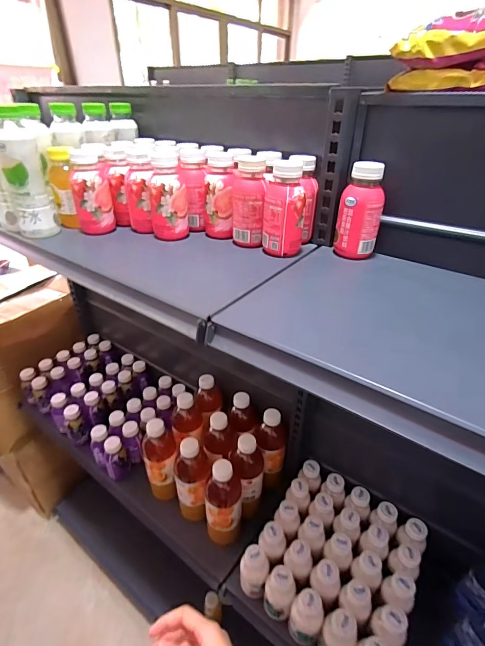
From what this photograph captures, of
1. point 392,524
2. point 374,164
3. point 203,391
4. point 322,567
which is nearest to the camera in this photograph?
point 374,164

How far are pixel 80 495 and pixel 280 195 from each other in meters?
1.68

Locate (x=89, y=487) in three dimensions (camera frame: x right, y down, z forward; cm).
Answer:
(-70.8, 75.8, 159.3)

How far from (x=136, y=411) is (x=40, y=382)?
35.9cm

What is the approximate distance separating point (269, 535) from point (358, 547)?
20.5 centimetres

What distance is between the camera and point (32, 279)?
1.48m

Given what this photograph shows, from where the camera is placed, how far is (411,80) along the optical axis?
17.00 inches

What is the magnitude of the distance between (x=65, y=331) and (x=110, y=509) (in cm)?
84.2

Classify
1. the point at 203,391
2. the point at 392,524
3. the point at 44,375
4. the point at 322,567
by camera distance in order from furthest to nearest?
the point at 44,375, the point at 203,391, the point at 392,524, the point at 322,567

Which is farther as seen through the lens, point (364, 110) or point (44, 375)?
point (44, 375)

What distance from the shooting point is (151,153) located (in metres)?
0.55

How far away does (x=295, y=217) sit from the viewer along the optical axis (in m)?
0.48

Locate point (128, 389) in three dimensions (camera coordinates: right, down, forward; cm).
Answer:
(-37.1, 21.6, 112.6)

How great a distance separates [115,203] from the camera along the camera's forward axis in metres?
0.60

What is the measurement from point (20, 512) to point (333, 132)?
78.70 inches

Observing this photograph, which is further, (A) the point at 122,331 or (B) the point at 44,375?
(A) the point at 122,331

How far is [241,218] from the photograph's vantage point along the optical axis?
0.53 metres

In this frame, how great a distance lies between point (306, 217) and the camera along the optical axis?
0.54 m

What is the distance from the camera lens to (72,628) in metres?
1.26

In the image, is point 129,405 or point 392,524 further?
point 129,405

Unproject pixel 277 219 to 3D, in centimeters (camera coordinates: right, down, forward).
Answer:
(5.0, -14.6, 48.3)

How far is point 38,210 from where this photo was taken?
55.7 centimetres

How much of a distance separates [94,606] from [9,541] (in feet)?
1.75
